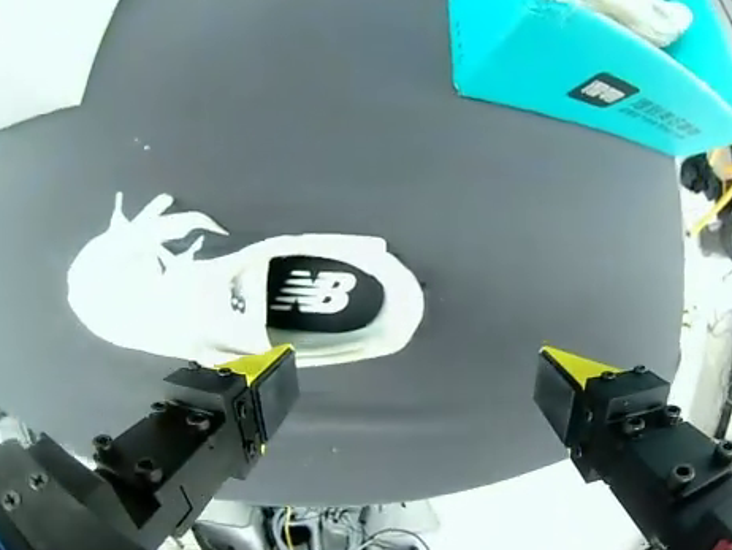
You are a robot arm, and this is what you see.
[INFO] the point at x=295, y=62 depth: 25.7 centimeters
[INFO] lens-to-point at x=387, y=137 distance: 27.2 centimeters
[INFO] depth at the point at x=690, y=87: 15.3 centimeters
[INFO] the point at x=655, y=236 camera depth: 31.9 centimeters
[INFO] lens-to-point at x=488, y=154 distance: 28.3 centimeters
